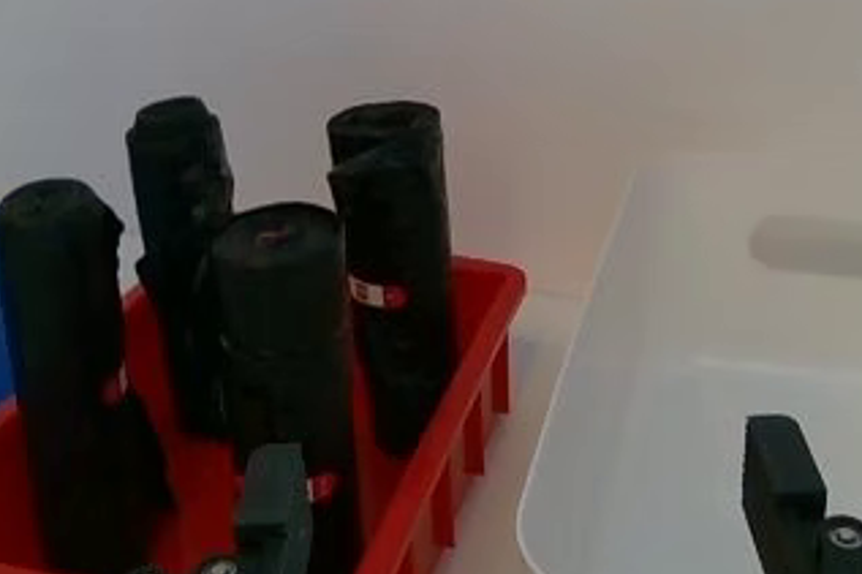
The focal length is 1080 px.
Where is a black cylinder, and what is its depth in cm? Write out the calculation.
Position in the image: (99, 474)
Edge pixels: (18, 390), (122, 373)
Span in pixels = sqrt((122 - 18)^2 + (390 - 373)^2) = 105 px
True span: about 3.6 cm
Depth = focal length * true span / span in pixels = 1080 * 3.6 / 105 = 37.0 cm
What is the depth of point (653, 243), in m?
0.529
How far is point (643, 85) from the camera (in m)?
0.565
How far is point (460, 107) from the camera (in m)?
0.600
